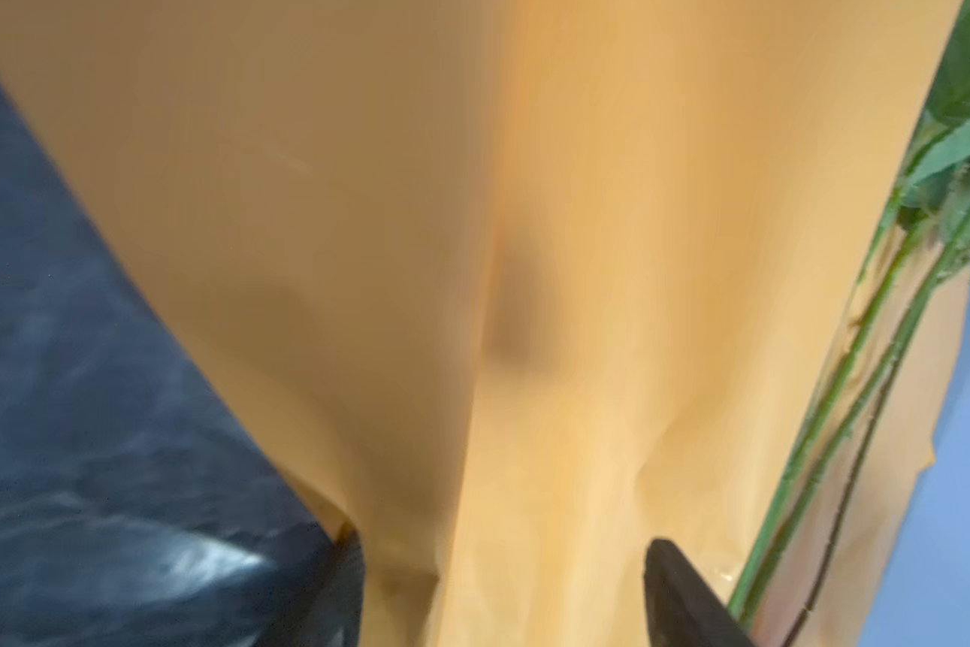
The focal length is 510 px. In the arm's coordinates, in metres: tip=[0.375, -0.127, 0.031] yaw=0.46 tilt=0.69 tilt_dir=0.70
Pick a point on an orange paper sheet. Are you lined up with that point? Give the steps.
Orange paper sheet: at (273, 68)
Where the gripper would land, going straight down: (438, 530)
Error right in the picture ≈ -0.022 m
Error up in the picture ≈ 0.082 m
Picture right, in the arm's axes = (cos(yaw), sin(yaw)) = (cos(0.46), sin(0.46)) = (0.896, 0.444)
Picture up, in the arm's axes = (-sin(yaw), cos(yaw)) = (-0.444, 0.896)
Move = error right × picture right + error up × picture up = -0.022 × (0.896, 0.444) + 0.082 × (-0.444, 0.896) = (-0.056, 0.064) m
Goal = tip + move = (0.375, -0.127) + (-0.056, 0.064) = (0.319, -0.063) m
Length of the move = √((-0.056)² + 0.064²) = 0.085 m
Lined up (within 0.02 m)? 0.085 ≥ 0.02, so no
